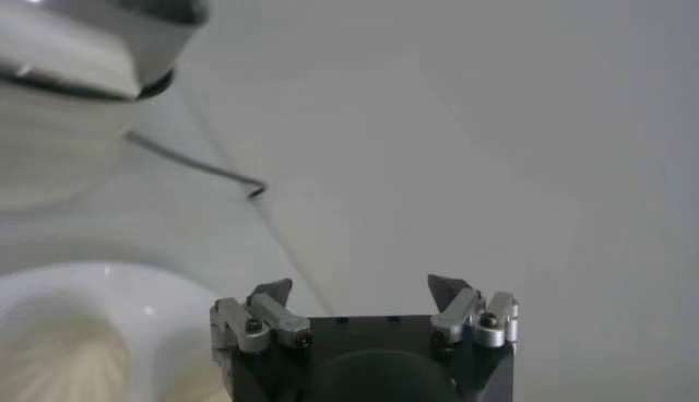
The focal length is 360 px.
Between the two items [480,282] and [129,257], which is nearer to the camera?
[129,257]

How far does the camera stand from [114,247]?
1.208ft

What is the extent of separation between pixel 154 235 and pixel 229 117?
26.1cm

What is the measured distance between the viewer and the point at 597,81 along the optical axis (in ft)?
1.207

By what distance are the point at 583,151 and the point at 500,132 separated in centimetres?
8.7

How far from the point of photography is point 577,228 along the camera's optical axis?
0.391 metres

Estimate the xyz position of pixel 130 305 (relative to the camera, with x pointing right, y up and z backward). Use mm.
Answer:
(-203, -90, -327)

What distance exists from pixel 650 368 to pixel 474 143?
11.97 inches

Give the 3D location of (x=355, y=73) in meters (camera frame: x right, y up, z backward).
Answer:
(0.005, 0.182, -0.489)

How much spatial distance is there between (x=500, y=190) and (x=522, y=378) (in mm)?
230

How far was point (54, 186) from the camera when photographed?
36.6cm

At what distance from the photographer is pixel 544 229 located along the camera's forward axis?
1.331ft

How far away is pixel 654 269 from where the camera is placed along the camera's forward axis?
366 millimetres

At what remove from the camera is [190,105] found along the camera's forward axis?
64.2 centimetres

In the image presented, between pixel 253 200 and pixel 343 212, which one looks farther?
pixel 253 200

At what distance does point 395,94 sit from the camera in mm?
466

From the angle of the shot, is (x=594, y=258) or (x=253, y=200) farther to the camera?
(x=253, y=200)

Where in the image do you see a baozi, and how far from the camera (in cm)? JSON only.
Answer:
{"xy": [55, 351], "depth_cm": 24.3}
